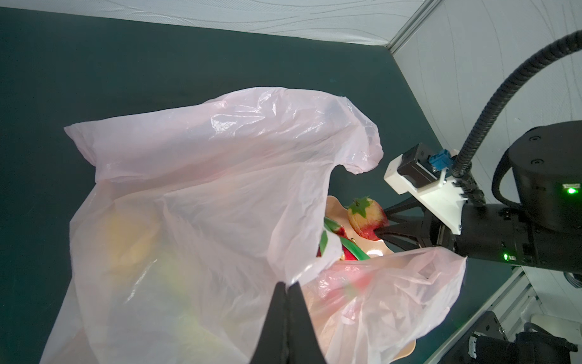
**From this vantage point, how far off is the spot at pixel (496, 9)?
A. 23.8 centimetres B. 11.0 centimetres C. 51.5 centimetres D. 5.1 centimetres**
C. 51.5 centimetres

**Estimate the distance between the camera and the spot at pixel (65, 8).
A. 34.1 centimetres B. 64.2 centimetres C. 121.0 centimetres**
A. 34.1 centimetres

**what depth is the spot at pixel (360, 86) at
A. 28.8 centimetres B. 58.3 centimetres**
B. 58.3 centimetres

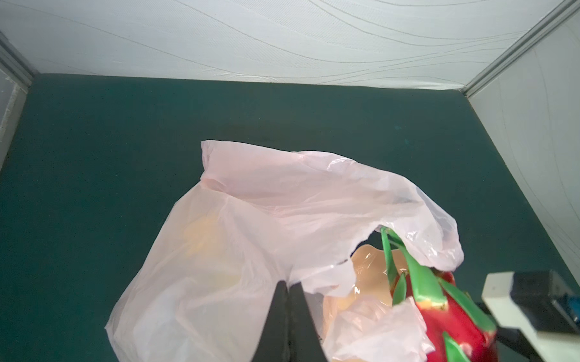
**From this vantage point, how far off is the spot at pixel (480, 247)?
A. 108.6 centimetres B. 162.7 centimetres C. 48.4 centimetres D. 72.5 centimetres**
C. 48.4 centimetres

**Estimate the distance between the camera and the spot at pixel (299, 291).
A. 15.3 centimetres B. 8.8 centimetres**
B. 8.8 centimetres

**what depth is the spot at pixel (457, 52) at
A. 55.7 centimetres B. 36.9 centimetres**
A. 55.7 centimetres

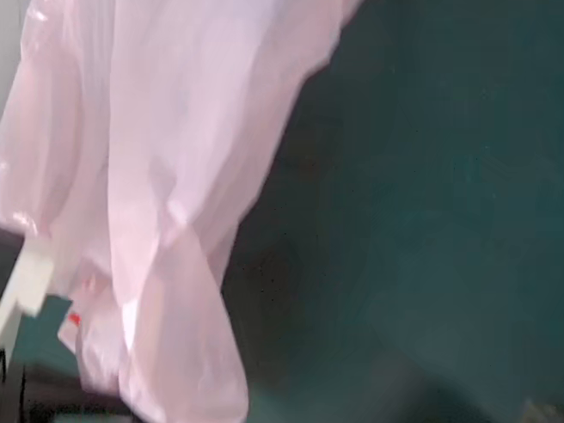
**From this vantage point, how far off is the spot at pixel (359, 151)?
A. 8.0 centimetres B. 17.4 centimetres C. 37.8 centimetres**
C. 37.8 centimetres

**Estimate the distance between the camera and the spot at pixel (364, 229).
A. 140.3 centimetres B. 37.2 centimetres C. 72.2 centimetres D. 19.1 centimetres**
B. 37.2 centimetres

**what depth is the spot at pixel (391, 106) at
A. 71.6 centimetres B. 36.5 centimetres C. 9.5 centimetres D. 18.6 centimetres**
B. 36.5 centimetres

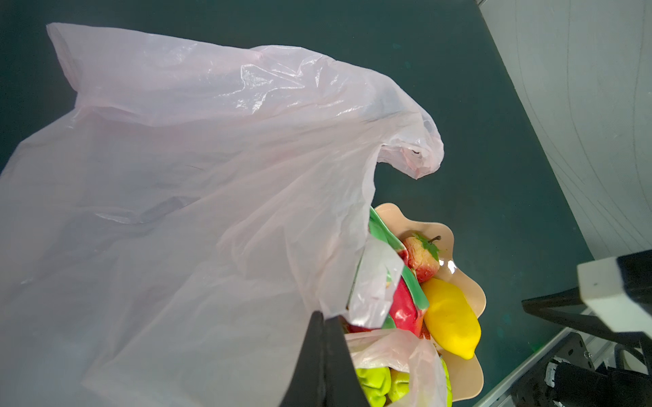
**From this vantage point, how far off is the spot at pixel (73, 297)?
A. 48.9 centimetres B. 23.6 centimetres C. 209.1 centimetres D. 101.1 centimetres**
B. 23.6 centimetres

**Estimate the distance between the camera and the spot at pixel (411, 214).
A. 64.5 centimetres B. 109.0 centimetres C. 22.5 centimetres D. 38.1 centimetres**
D. 38.1 centimetres

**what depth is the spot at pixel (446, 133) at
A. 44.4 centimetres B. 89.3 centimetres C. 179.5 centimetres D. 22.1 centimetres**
A. 44.4 centimetres

